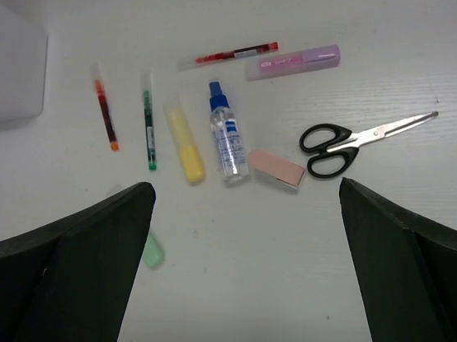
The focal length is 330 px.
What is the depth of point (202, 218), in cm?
40.3
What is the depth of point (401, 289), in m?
0.087
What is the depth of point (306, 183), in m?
0.382
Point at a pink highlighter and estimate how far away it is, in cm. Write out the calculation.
Location: (292, 63)
Edges: (245, 72), (341, 54)
Size in pixels = sqrt((341 - 245)**2 + (72 - 54)**2) = 98 px
True size ~ 12.1 cm
Distance from the camera = focal length * true size / size in pixels = 330 * 12.1 / 98 = 40.7 cm
